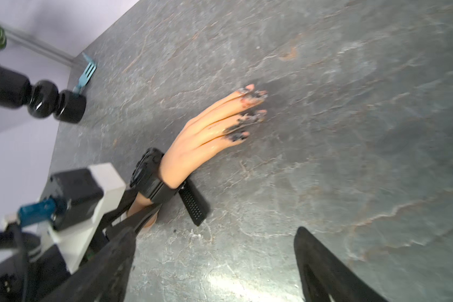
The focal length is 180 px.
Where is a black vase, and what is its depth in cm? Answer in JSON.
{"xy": [13, 92], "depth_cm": 43.2}
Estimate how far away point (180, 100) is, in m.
0.311
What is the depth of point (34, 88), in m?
0.467
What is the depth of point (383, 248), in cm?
14.3
